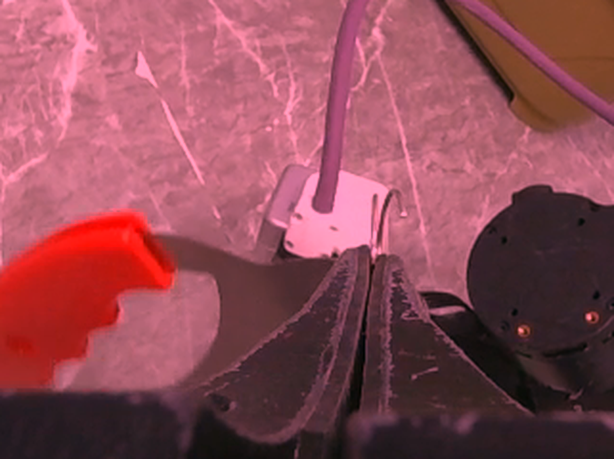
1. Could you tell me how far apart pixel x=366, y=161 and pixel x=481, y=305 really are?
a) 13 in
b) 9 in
a
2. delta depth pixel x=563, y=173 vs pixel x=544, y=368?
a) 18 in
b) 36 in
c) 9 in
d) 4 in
a
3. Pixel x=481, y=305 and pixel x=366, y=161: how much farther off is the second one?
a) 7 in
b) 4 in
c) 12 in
c
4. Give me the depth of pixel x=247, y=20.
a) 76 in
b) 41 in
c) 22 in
c
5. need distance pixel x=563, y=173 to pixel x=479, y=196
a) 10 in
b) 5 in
b
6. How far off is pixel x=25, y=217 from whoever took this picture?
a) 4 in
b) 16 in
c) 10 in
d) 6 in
b
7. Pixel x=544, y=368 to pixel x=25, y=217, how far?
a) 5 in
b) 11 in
b
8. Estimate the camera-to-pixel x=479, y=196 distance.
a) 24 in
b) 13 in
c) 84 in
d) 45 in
a
